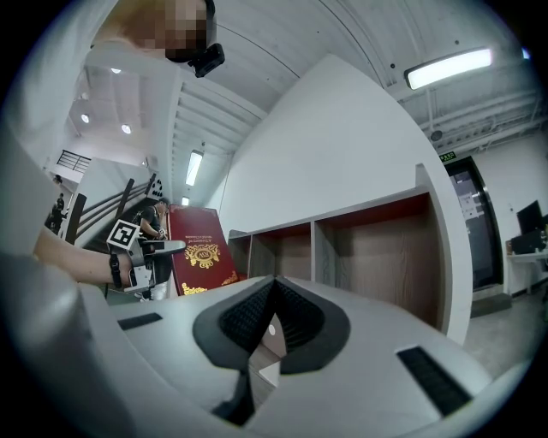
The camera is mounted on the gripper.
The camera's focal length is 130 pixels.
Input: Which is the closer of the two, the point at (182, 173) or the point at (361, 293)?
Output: The point at (361, 293)
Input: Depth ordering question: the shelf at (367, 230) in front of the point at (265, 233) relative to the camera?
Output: Yep
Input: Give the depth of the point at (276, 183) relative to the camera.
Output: Around 796 mm
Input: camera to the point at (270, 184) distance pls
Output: Around 854 mm
